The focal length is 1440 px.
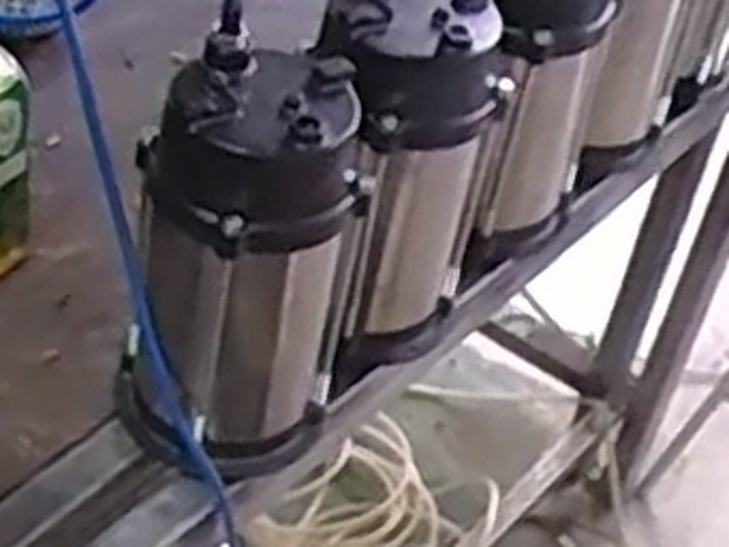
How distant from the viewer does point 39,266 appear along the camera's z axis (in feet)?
3.428

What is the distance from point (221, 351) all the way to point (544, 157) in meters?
0.338

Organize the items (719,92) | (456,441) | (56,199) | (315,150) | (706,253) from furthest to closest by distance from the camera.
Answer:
(456,441), (706,253), (719,92), (56,199), (315,150)

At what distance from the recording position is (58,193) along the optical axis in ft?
3.597

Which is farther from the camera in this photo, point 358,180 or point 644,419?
point 644,419

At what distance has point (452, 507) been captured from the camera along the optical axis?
1908 mm

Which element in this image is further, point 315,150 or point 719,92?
point 719,92

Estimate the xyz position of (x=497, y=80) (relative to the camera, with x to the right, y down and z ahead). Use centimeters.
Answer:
(8.3, -12.3, 92.4)

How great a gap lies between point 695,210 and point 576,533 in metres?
0.513

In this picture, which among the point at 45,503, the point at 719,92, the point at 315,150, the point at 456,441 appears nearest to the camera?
the point at 315,150

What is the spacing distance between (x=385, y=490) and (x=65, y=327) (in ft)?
3.061

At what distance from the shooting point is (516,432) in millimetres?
1981

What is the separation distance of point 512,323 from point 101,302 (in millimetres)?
1001

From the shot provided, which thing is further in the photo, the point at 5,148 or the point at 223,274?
the point at 5,148

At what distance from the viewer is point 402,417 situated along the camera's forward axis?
2032 mm

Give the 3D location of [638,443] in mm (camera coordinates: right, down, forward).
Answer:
(349, 218, 1886)

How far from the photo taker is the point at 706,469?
2.026 m

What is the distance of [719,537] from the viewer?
6.380ft

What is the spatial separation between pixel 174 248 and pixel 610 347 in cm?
103.7

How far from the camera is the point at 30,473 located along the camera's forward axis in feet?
2.975

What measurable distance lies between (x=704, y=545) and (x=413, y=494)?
0.390 m

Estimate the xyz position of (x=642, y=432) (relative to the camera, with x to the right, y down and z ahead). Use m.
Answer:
(0.352, 0.203, 1.870)

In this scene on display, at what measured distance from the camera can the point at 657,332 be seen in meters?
1.794
